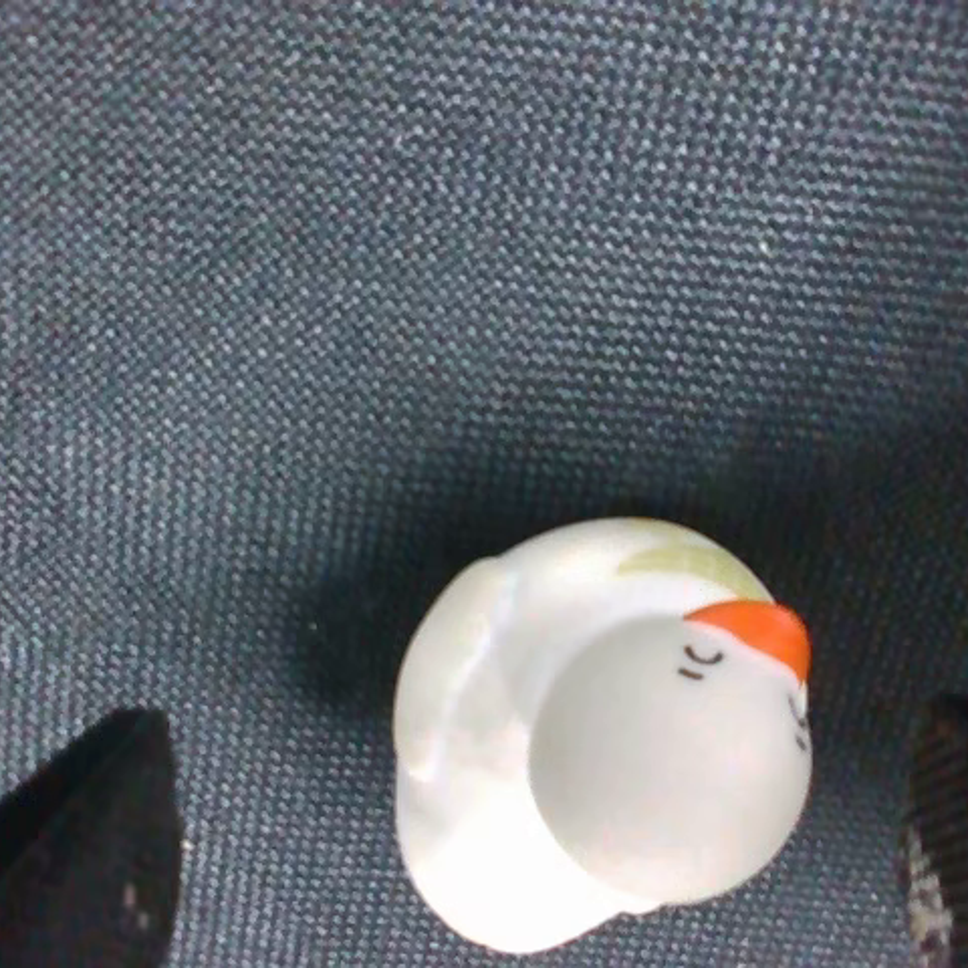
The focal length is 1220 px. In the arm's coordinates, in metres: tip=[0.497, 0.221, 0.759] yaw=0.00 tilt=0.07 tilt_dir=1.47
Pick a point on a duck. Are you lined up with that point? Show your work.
Duck: pixel (601, 749)
Where the gripper would land: (535, 789)
Error right in the image: about 0.006 m
Error up in the image: about 0.008 m
Image right, in the arm's axes = (cos(yaw), sin(yaw)) = (cos(0.00), sin(0.00)) = (1.000, 0.000)
Image up, in the arm's axes = (-sin(yaw), cos(yaw)) = (0.000, 1.000)
Move = error right * image right + error up * image up = 0.006 * (1.000, 0.000) + 0.008 * (0.000, 1.000) = (0.006, 0.008) m
New position = tip + move = (0.497, 0.221) + (0.006, 0.008) = (0.503, 0.229) m
Length of the move = sqrt(0.006^2 + 0.008^2) = 0.010 m
Lined up (within 0.02 m)? 0.010 < 0.02, so yes
